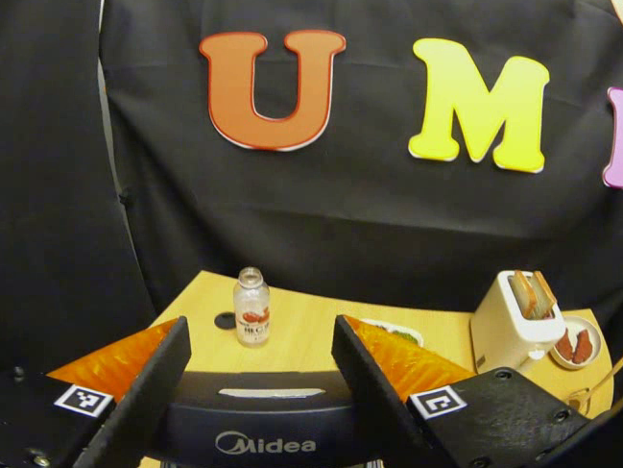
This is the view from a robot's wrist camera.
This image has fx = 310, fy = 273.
What depth does the camera see pixel column 404, row 291 at? Roughly is fine.
Answer: About 28 in.
nearer the camera? the small bottle located at column 251, row 308 or pixel column 303, row 189
Answer: The small bottle located at column 251, row 308.
Find the depth of pixel column 252, row 59. Roughly is fine.
Answer: About 20 in.
Which object has the greater depth, pixel column 85, row 183 or pixel column 491, row 352?
Answer: Pixel column 85, row 183.
Checking: how far is pixel column 297, row 68 from my camera right now? Roughly is fine.
Answer: About 21 in.
distance from camera to pixel column 112, row 19? Roughly is fine.
Answer: About 17 in.
